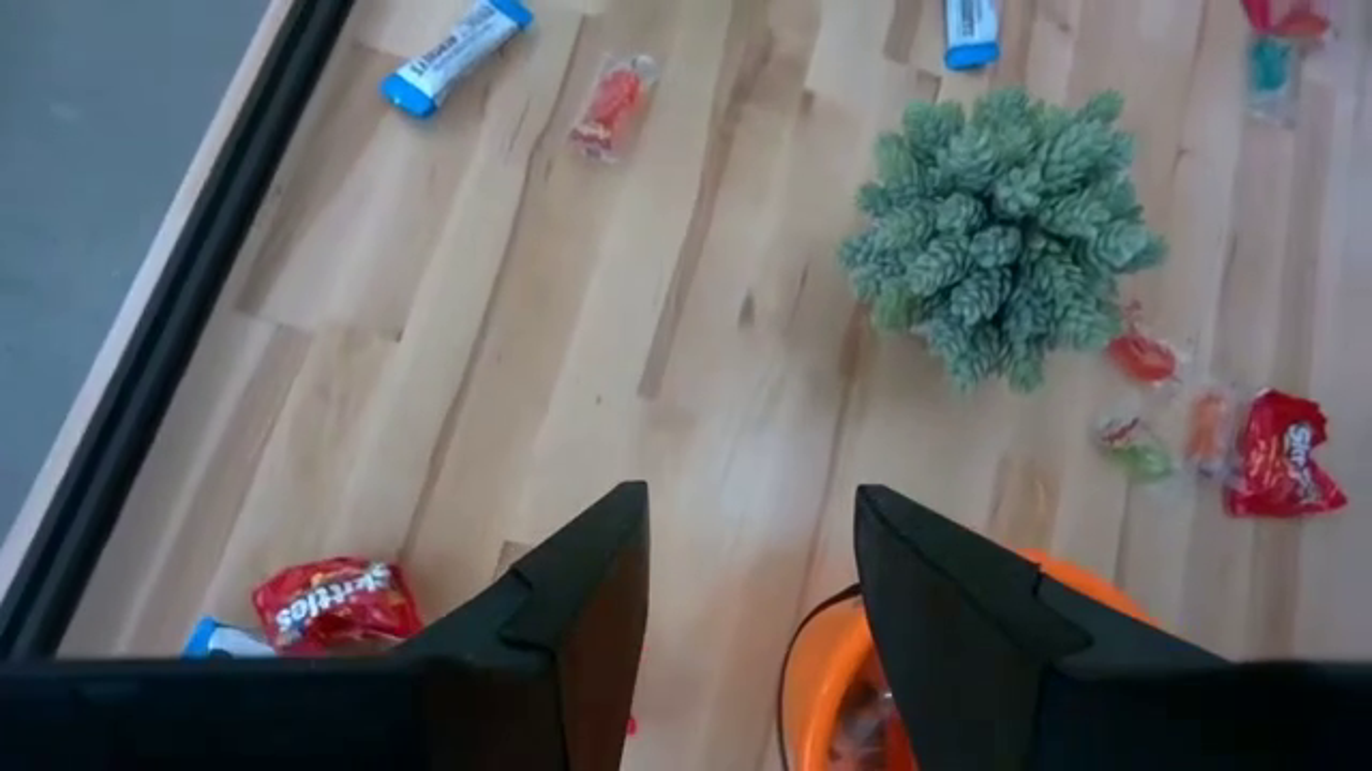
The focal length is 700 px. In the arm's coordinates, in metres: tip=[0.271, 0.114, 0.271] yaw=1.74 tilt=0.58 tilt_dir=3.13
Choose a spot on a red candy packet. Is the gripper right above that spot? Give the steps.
Red candy packet: at (335, 602)
Going straight down, the gripper lands at: (652, 537)
Offset right in the picture ≈ -0.148 m
Offset up in the picture ≈ -0.031 m
Picture right, in the arm's axes = (cos(yaw), sin(yaw)) = (cos(1.74), sin(1.74)) = (-0.168, 0.986)
Picture up, in the arm's axes = (-sin(yaw), cos(yaw)) = (-0.986, -0.168)
Move = offset right × picture right + offset up × picture up = -0.148 × (-0.168, 0.986) + (-0.031) × (-0.986, -0.168) = (0.055, -0.141) m
Goal = tip + move = (0.271, 0.114) + (0.055, -0.141) = (0.326, -0.027) m
Distance to move = √(0.055² + (-0.141)²) = 0.151 m
Lined up (within 0.02 m)? 0.151 ≥ 0.02, so no
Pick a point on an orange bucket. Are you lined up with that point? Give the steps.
Orange bucket: at (830, 654)
Going straight down, the gripper lands at: (652, 537)
Offset right in the picture ≈ 0.062 m
Offset up in the picture ≈ -0.046 m
Picture right, in the arm's axes = (cos(yaw), sin(yaw)) = (cos(1.74), sin(1.74)) = (-0.168, 0.986)
Picture up, in the arm's axes = (-sin(yaw), cos(yaw)) = (-0.986, -0.168)
Move = offset right × picture right + offset up × picture up = 0.062 × (-0.168, 0.986) + (-0.046) × (-0.986, -0.168) = (0.035, 0.069) m
Goal = tip + move = (0.271, 0.114) + (0.035, 0.069) = (0.306, 0.183) m
Distance to move = √(0.035² + 0.069²) = 0.077 m
Lined up (within 0.02 m)? 0.077 ≥ 0.02, so no
